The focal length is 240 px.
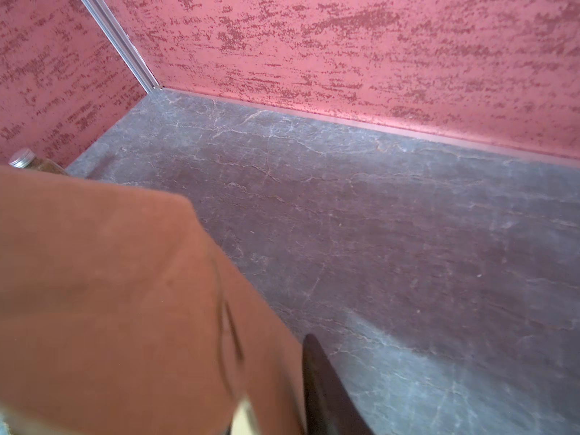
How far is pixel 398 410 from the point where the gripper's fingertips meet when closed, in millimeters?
172

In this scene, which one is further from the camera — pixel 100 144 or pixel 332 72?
pixel 100 144

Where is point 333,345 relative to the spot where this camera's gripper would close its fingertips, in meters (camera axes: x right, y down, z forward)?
(0.050, 0.064, 0.142)

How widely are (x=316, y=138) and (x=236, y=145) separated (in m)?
0.145

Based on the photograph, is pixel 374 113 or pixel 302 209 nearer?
pixel 302 209

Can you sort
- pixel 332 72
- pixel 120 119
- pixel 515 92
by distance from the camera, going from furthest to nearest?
pixel 120 119, pixel 332 72, pixel 515 92

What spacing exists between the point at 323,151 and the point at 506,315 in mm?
257

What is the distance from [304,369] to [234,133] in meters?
0.436

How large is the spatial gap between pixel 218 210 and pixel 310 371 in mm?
313

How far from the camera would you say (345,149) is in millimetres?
361

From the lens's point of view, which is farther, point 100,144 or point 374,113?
point 100,144

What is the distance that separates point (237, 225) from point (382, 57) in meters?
0.272

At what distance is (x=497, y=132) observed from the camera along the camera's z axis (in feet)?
1.023

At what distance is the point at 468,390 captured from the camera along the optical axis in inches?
7.98

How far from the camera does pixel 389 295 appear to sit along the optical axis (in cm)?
24.9

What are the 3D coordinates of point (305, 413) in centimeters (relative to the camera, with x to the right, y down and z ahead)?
(0.4, 5.5, 7.6)

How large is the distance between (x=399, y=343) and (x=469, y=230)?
12.8 cm

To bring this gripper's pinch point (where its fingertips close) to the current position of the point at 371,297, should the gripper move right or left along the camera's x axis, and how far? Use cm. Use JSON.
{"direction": "right", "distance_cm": 8.9}

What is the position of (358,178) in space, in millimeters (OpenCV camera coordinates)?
(87, -48, 329)

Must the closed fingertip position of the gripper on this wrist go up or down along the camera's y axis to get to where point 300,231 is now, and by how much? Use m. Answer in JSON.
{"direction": "up", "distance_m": 0.032}

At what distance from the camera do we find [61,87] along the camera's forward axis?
21.93 inches

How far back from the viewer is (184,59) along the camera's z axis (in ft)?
1.780

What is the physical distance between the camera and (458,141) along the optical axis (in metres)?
0.326

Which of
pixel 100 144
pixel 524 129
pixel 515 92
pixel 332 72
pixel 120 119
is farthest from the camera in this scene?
pixel 120 119

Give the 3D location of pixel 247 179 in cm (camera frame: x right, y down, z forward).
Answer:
(-7.0, -5.7, 38.1)

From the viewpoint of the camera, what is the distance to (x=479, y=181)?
11.28 inches

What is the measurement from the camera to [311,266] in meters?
0.282
